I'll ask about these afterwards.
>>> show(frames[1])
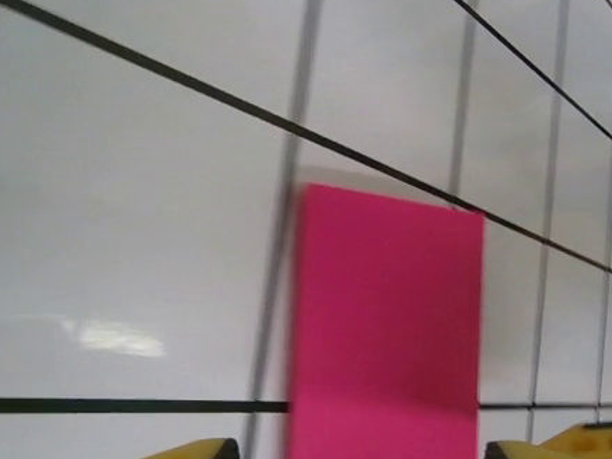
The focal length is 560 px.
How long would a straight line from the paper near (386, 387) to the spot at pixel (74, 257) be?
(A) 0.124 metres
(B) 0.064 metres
(A) 0.124 metres
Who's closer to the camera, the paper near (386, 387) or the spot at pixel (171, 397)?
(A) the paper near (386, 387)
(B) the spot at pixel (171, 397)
(B) the spot at pixel (171, 397)
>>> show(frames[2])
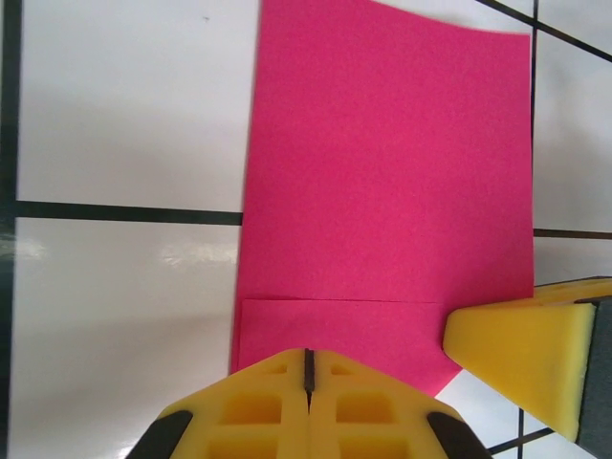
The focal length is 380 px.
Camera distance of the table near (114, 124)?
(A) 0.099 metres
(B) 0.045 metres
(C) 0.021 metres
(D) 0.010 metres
(A) 0.099 metres
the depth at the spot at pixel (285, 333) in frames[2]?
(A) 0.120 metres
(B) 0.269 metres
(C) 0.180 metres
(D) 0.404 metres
(A) 0.120 metres
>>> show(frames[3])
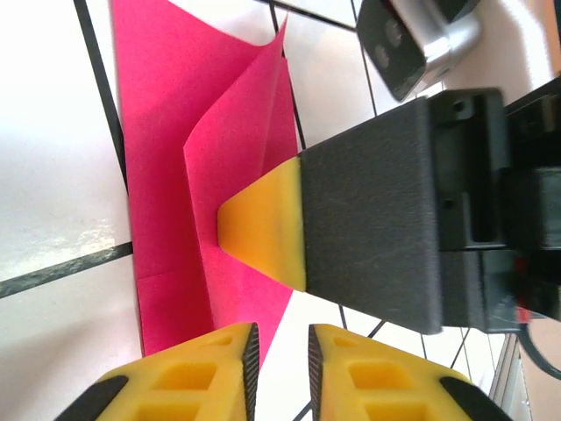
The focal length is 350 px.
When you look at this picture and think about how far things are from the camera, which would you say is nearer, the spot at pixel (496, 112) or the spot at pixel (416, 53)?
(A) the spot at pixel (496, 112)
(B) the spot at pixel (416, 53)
(A) the spot at pixel (496, 112)
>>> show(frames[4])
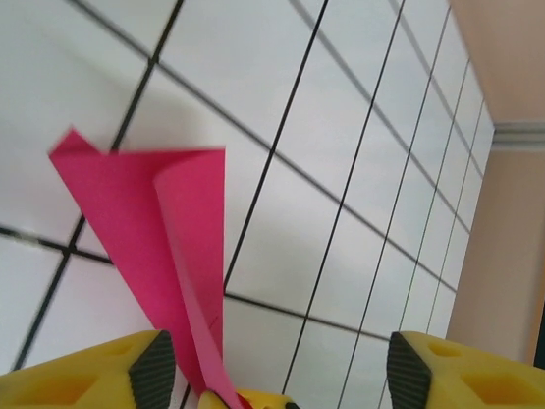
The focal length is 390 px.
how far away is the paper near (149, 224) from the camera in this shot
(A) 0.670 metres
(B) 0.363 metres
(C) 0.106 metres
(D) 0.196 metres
(D) 0.196 metres
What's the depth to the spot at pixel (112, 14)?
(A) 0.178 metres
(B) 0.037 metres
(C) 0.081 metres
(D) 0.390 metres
(A) 0.178 metres
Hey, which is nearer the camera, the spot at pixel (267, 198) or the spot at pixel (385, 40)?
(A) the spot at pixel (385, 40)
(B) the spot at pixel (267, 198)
(B) the spot at pixel (267, 198)
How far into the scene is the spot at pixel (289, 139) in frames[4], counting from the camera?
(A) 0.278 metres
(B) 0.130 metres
(A) 0.278 metres
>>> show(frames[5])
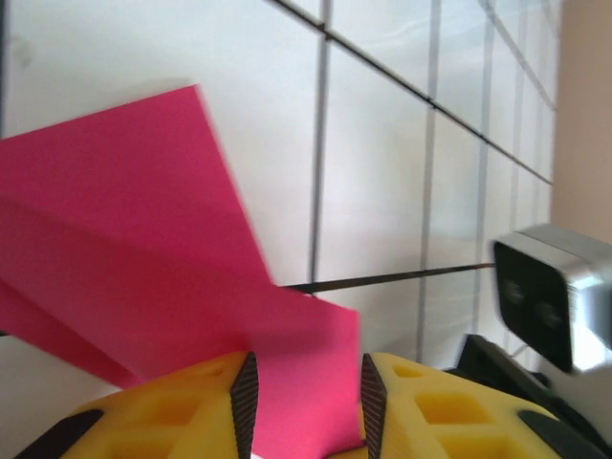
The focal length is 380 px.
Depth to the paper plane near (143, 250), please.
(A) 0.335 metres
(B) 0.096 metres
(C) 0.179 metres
(B) 0.096 metres
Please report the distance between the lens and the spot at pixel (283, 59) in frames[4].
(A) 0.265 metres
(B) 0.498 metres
(A) 0.265 metres
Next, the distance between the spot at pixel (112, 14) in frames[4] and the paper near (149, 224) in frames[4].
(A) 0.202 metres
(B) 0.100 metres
(B) 0.100 metres
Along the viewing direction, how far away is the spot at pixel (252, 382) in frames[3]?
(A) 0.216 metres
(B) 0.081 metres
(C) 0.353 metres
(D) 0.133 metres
(B) 0.081 metres
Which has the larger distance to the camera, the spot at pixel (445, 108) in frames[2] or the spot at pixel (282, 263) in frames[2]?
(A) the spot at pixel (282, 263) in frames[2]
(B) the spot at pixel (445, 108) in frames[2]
(B) the spot at pixel (445, 108) in frames[2]
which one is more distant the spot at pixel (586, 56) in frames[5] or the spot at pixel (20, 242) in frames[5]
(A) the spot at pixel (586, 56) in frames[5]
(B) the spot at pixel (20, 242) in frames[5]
(A) the spot at pixel (586, 56) in frames[5]
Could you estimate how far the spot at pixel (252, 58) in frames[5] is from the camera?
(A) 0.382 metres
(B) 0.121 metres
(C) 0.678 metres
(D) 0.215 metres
(B) 0.121 metres
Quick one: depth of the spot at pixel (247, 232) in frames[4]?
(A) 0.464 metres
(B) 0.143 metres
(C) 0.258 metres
(C) 0.258 metres
